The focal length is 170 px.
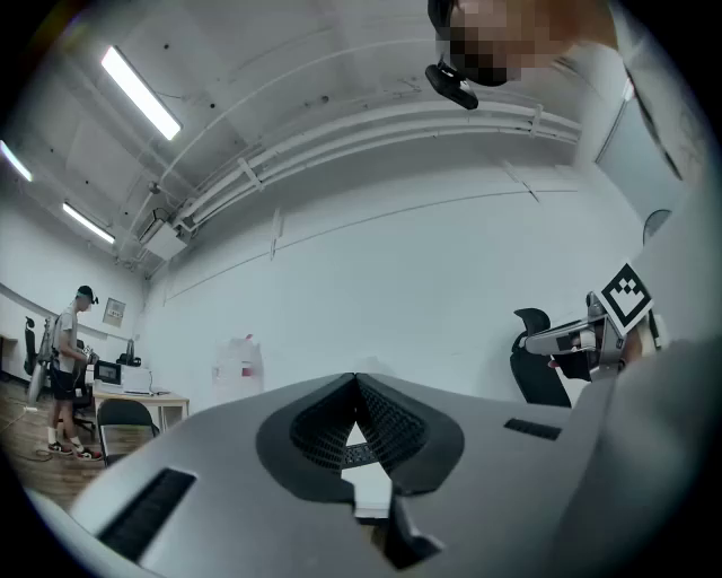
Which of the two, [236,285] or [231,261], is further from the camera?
[231,261]

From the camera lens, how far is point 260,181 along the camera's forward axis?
55.12 inches

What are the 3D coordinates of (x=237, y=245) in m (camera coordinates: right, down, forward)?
(-1.464, -0.516, 1.754)

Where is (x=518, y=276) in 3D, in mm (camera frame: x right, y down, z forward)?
(1055, -84, 891)

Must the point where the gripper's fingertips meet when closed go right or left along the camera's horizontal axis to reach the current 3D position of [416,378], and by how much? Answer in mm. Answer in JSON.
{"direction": "right", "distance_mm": 306}

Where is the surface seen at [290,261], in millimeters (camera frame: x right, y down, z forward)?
(-599, -236, 1403)

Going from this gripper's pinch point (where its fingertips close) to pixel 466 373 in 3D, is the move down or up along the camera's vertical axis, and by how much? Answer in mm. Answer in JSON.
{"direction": "down", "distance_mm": 412}

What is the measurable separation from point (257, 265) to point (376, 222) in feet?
3.87

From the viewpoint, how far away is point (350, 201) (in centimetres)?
152.0

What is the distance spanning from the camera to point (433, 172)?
4.695 feet

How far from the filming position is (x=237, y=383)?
893 millimetres

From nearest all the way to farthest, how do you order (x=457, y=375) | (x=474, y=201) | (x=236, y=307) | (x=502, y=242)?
(x=457, y=375)
(x=502, y=242)
(x=474, y=201)
(x=236, y=307)

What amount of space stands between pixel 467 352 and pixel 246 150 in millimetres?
2775

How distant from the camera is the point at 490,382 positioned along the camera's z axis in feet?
2.41

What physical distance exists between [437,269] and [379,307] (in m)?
0.46

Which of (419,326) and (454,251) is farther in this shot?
(454,251)

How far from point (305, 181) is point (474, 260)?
2041 millimetres

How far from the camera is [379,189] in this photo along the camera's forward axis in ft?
4.91

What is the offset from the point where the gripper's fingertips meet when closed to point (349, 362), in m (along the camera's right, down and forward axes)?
(-0.072, 0.394, 0.862)

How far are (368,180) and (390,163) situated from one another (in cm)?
37.4

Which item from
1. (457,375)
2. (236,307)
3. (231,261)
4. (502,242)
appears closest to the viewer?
(457,375)

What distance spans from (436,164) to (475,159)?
481mm

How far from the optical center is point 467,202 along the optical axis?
3.921 ft

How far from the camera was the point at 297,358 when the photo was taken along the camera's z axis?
41.80 inches

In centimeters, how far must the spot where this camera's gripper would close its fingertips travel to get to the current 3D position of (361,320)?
95.7

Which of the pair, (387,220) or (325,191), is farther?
(325,191)

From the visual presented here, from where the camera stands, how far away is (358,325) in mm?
1048
